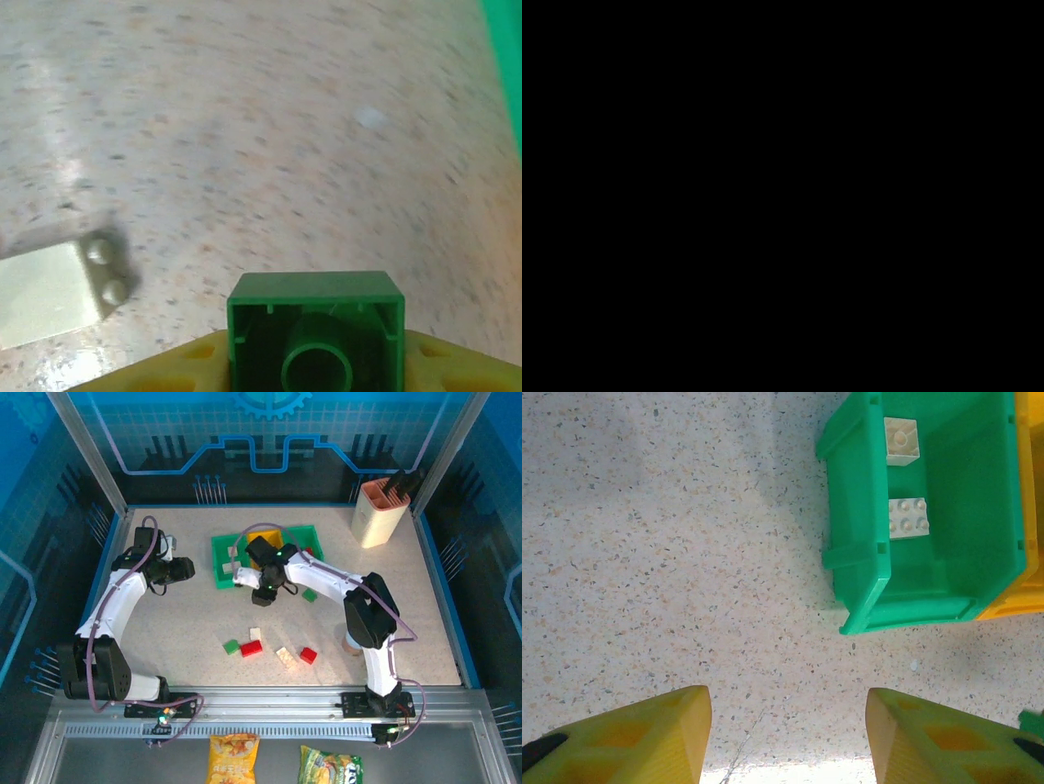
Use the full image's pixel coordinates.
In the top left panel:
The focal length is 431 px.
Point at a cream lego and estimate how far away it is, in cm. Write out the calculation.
Position in the image: (45, 292)
Endpoints: (42, 249), (66, 332)
Span in the image = √((66 − 42)² + (332 − 249)²) = 86 px
Physical span ≈ 3.1 cm
Depth = focal length × physical span ÷ span in the image = 431 × 3.1 ÷ 86 = 15.5 cm
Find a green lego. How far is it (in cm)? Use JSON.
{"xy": [316, 365], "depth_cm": 8.3}
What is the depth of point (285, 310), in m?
0.09
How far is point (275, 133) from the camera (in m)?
0.16
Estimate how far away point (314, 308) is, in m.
0.09
